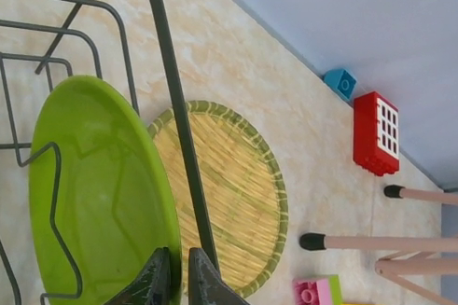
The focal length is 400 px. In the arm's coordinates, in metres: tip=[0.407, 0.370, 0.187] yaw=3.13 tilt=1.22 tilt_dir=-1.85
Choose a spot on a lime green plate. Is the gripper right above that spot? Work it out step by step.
Lime green plate: at (103, 196)
Where the gripper would land: (74, 272)
Gap right in the picture ≈ -0.002 m
Gap up in the picture ≈ 0.036 m
Picture right, in the arm's axes = (cos(yaw), sin(yaw)) = (cos(3.13), sin(3.13)) = (-1.000, 0.012)
Picture up, in the arm's axes = (-sin(yaw), cos(yaw)) = (-0.012, -1.000)
Move = gap right * picture right + gap up * picture up = -0.002 * (-1.000, 0.012) + 0.036 * (-0.012, -1.000) = (0.002, -0.036) m
Target = tip + move = (0.407, 0.370) + (0.002, -0.036) = (0.409, 0.334) m
Distance to move = sqrt(0.002^2 + (-0.036)^2) = 0.036 m
Lined up (within 0.02 m)? 0.036 >= 0.02, so no
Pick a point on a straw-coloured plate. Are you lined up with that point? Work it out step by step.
Straw-coloured plate: at (233, 191)
Where the gripper would land: (74, 272)
Gap right in the picture ≈ 0.168 m
Gap up in the picture ≈ 0.088 m
Picture right, in the arm's axes = (cos(yaw), sin(yaw)) = (cos(3.13), sin(3.13)) = (-1.000, 0.012)
Picture up, in the arm's axes = (-sin(yaw), cos(yaw)) = (-0.012, -1.000)
Move = gap right * picture right + gap up * picture up = 0.168 * (-1.000, 0.012) + 0.088 * (-0.012, -1.000) = (-0.169, -0.086) m
Target = tip + move = (0.407, 0.370) + (-0.169, -0.086) = (0.238, 0.284) m
Distance to move = sqrt((-0.169)^2 + (-0.086)^2) = 0.190 m
Lined up (within 0.02 m)? 0.190 >= 0.02, so no
